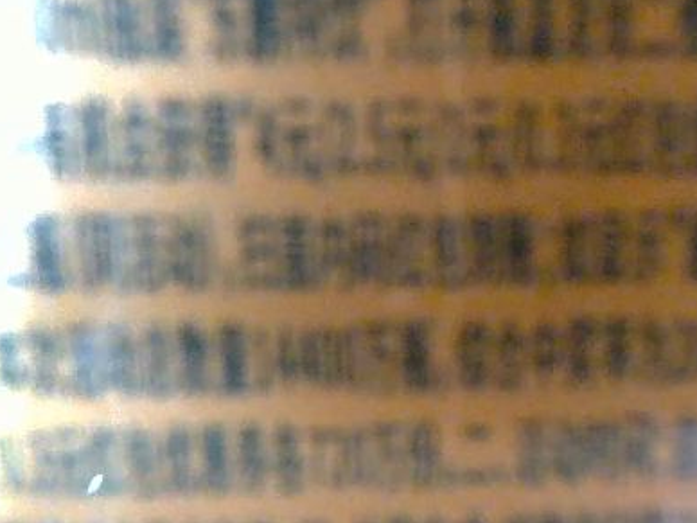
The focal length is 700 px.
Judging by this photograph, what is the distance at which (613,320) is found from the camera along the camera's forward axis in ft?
0.159

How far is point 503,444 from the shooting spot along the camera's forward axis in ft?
0.165

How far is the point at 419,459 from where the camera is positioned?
0.051 m

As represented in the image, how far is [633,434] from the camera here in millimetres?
50

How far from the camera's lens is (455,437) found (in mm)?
50

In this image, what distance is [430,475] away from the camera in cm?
5.1

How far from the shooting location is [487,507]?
51 millimetres
